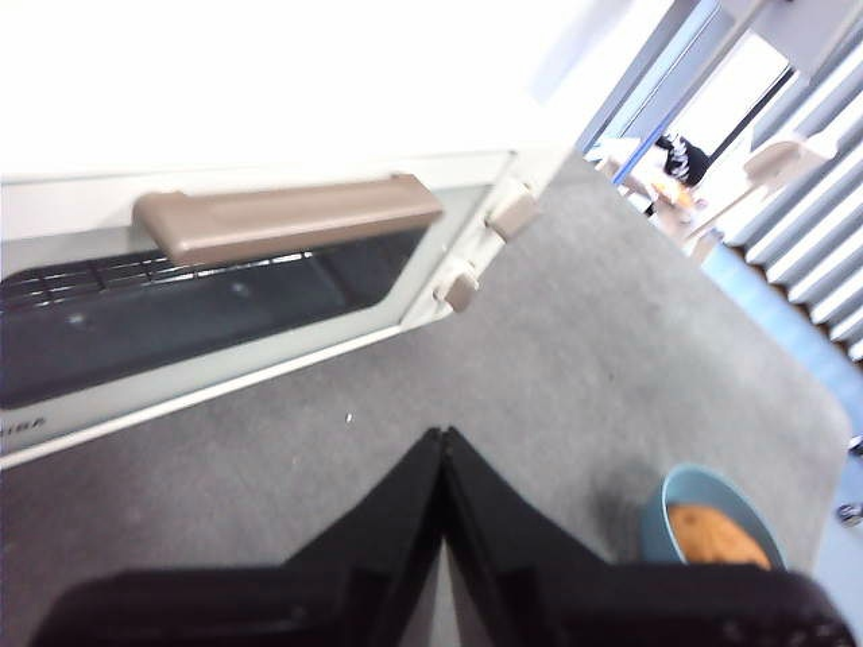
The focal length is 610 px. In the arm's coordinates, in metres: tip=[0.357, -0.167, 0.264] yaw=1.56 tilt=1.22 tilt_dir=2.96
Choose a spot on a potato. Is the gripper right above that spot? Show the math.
Potato: at (715, 535)
Spot straight below the gripper: below the image
Offset right in the image: about 0.298 m
Offset up in the image: about 0.149 m
Image right, in the arm's axes = (cos(yaw), sin(yaw)) = (cos(1.56), sin(1.56)) = (0.011, 1.000)
Image up, in the arm's axes = (-sin(yaw), cos(yaw)) = (-1.000, 0.011)
Move = offset right * image right + offset up * image up = 0.298 * (0.011, 1.000) + 0.149 * (-1.000, 0.011) = (-0.146, 0.300) m
Goal = tip + move = (0.357, -0.167) + (-0.146, 0.300) = (0.211, 0.133) m
Distance to move = sqrt((-0.146)^2 + 0.300^2) = 0.334 m
Lined up (within 0.02 m)? 0.334 >= 0.02, so no
